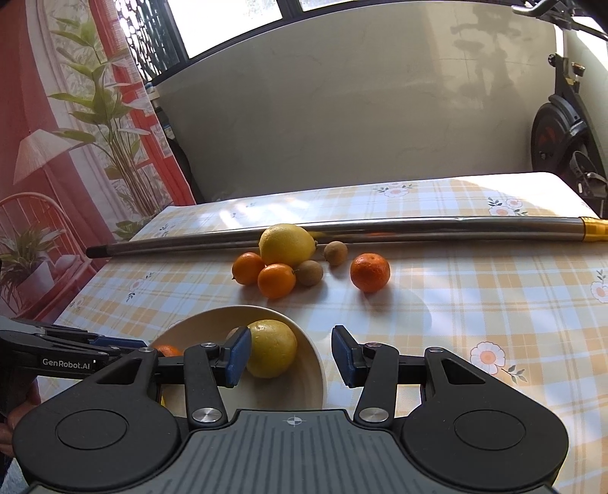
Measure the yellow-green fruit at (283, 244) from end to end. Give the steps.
Physical size ≈ 6.2 cm
Edges: (259, 242), (315, 247)
Size in the image = √((315 − 259)² + (247 − 242)²) = 56 px
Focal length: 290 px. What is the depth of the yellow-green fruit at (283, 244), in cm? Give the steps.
Distance from the camera = focal length × physical size / size in the image = 290 × 6.2 / 56 = 32.1 cm
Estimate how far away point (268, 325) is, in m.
0.215
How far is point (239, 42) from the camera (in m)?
1.133
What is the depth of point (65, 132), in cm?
63.2
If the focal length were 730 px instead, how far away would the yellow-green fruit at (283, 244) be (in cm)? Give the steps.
Distance from the camera = focal length × physical size / size in the image = 730 × 6.2 / 56 = 80.8 cm
